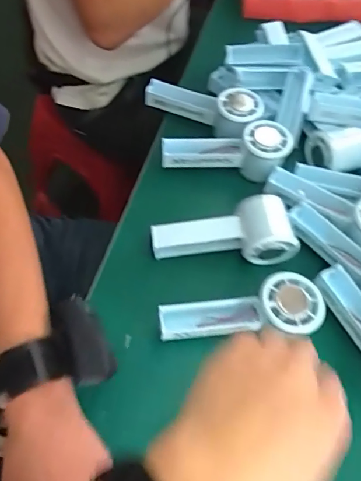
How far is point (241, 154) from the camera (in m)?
0.517
